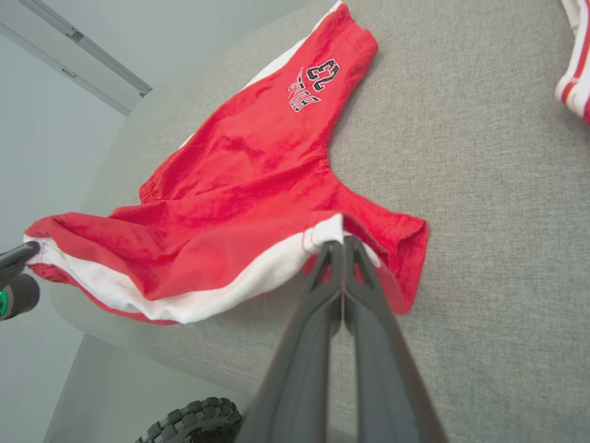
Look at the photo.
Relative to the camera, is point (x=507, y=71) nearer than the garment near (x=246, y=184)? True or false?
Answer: true
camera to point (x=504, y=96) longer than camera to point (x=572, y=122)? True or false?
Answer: true
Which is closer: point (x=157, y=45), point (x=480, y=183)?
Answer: point (x=480, y=183)
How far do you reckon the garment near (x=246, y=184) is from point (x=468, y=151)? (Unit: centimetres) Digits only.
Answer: 17
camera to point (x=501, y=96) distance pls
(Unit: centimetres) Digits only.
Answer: 18
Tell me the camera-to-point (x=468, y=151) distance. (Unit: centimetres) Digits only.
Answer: 18
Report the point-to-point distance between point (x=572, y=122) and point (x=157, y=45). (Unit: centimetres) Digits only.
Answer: 106
